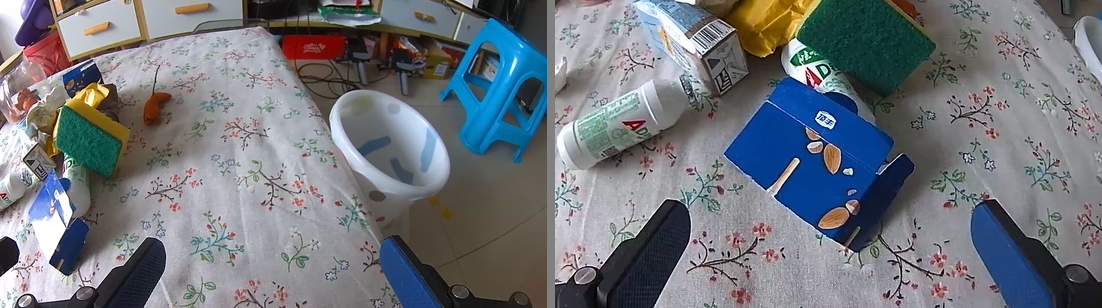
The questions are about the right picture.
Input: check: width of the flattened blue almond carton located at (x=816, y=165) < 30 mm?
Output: no
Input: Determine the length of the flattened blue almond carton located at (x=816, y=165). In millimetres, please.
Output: 98 mm
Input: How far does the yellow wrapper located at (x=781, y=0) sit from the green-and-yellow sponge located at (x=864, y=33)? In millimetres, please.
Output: 70 mm
